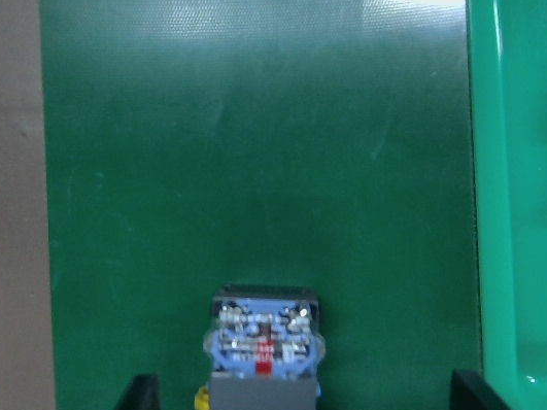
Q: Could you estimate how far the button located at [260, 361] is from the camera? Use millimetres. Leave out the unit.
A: 141
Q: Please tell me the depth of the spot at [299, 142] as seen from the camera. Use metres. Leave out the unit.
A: 0.164
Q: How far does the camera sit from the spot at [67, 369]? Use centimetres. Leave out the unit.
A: 16.6
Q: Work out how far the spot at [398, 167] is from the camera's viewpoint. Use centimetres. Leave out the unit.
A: 16.4
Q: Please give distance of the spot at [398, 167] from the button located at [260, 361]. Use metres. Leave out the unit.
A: 0.079
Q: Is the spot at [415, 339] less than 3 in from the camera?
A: No.
